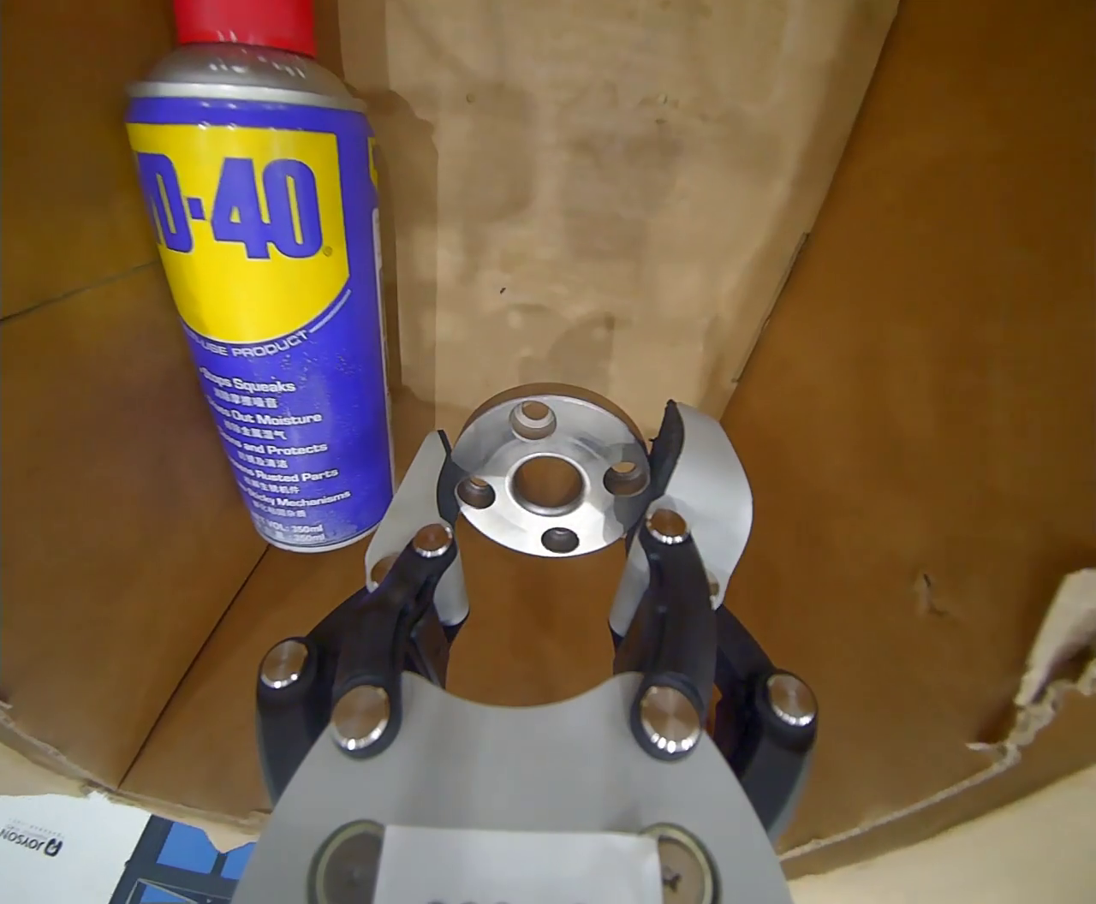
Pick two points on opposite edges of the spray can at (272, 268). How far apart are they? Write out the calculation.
True size ≈ 6.1 cm
Edges: (173, 296), (378, 240)
Size in the image = √((378 - 173)² + (296 - 240)²) = 213 px
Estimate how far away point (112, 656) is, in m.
0.123
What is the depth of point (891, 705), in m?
0.100
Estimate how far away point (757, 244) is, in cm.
15.2
